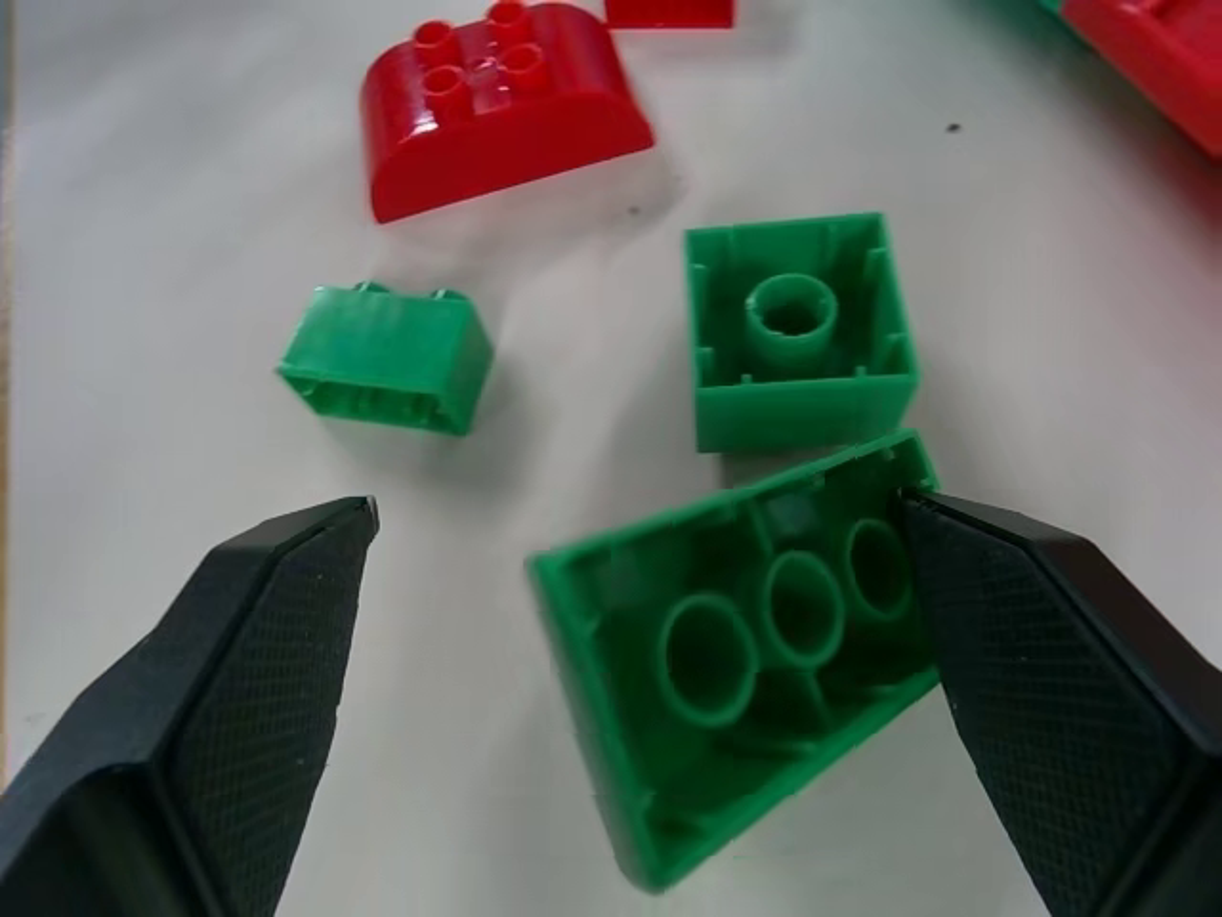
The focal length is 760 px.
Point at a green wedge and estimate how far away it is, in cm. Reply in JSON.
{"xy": [755, 669], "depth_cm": 8.8}
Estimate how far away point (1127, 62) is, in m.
0.13
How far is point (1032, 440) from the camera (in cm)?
12.4
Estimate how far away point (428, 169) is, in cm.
16.0
